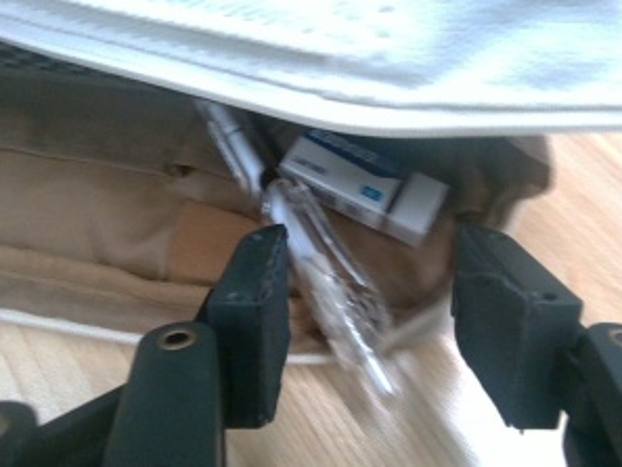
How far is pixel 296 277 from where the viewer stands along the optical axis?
9.8cm

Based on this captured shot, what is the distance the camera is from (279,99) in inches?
3.06

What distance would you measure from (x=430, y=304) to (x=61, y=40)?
0.10m

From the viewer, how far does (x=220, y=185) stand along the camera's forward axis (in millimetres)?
131

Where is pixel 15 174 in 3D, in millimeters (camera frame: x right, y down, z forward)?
(-90, -18, 143)

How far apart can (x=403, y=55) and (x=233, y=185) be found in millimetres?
70

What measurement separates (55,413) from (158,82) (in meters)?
0.09

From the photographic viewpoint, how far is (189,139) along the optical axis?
13.8 cm

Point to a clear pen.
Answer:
[329, 277]

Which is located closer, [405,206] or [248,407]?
[248,407]

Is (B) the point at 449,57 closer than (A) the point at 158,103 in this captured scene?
Yes

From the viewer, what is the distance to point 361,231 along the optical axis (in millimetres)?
124

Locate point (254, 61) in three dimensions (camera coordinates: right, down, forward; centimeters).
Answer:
(-1.0, -3.0, 7.9)

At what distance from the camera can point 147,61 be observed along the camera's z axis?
83 mm

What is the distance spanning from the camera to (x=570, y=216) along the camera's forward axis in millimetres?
136

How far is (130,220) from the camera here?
0.13 m

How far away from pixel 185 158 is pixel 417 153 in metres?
0.07

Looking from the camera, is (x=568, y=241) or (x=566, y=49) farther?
(x=568, y=241)
